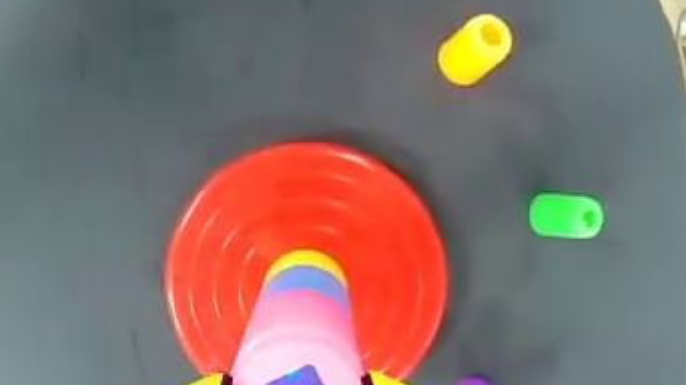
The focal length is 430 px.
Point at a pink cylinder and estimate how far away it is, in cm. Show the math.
Position in the image: (301, 327)
Endpoints: (233, 372), (362, 372)
Size in the image = 362 - 233 = 129 px
Physical size ≈ 3.4 cm
Depth = focal length * physical size / size in the image = 430 * 3.4 / 129 = 11.3 cm
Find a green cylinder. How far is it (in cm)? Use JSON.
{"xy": [560, 217], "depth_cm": 22.9}
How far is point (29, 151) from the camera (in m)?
0.26
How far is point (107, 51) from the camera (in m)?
0.25
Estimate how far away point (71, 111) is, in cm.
25.7
